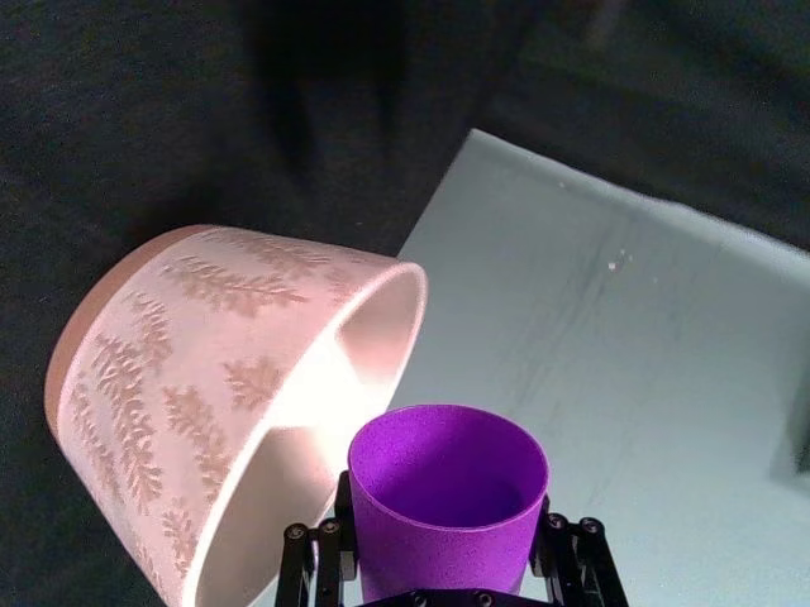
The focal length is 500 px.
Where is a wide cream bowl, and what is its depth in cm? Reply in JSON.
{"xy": [166, 367], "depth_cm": 12.3}
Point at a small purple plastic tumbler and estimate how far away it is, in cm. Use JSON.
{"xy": [443, 505], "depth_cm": 16.1}
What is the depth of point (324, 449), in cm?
23.0
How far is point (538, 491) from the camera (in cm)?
13.1
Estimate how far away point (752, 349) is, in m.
0.641
